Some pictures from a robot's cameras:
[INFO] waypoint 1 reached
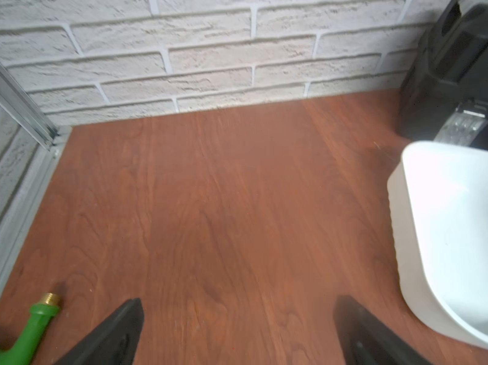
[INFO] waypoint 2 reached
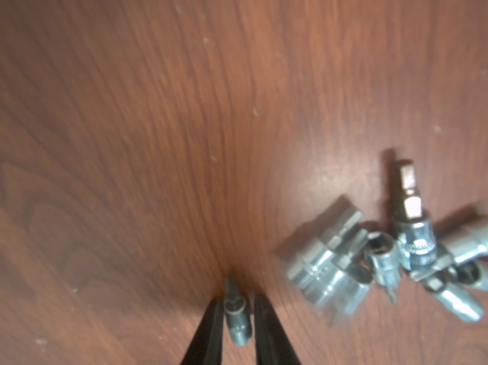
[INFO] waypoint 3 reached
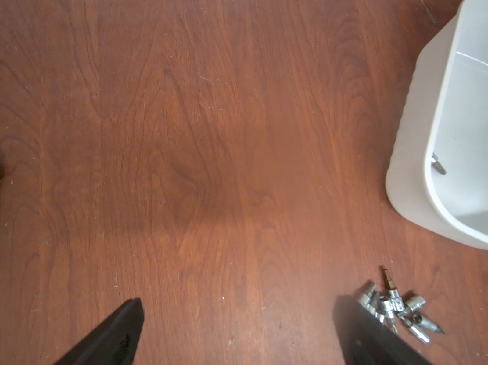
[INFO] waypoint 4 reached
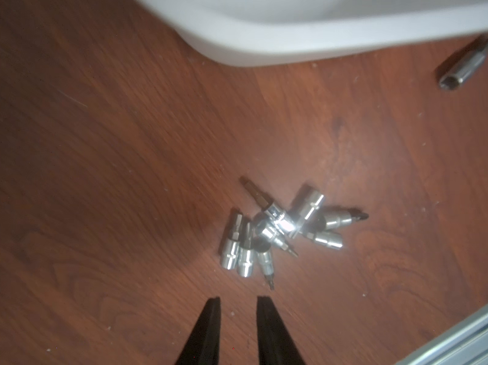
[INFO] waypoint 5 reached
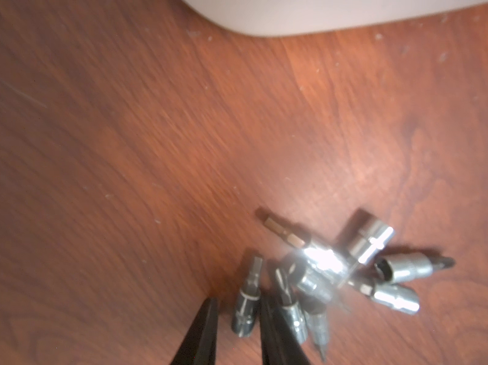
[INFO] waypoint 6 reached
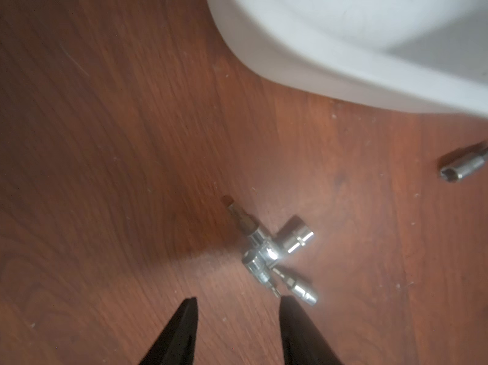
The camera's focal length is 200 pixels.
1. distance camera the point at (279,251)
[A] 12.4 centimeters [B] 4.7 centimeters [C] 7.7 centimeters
A
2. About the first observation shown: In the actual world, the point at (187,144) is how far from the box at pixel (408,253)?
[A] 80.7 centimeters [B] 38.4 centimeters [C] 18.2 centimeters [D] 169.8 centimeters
B
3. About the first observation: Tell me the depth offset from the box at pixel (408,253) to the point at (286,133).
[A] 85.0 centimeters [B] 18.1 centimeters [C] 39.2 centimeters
B
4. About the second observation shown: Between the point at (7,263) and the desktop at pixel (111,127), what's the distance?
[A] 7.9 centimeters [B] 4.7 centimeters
A
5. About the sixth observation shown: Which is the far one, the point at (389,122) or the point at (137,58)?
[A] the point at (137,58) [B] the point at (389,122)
B
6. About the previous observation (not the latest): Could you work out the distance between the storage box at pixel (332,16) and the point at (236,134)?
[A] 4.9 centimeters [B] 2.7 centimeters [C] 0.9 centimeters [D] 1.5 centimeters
A
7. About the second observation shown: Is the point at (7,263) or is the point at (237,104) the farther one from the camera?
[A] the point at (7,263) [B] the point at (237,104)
A
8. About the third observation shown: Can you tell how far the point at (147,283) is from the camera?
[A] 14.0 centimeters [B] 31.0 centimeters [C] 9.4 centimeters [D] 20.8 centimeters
D
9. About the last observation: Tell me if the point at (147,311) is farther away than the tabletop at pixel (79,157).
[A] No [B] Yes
B
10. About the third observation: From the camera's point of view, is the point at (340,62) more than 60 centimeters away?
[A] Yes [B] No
B
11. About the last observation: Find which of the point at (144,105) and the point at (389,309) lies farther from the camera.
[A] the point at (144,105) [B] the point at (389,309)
B
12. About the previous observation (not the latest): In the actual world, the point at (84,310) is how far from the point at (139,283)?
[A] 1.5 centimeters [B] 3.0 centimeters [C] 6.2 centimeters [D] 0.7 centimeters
B
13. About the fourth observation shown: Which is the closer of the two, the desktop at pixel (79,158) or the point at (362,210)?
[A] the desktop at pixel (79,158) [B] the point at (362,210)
A
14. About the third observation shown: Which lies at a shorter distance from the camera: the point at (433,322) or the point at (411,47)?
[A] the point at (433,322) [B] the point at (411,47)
A
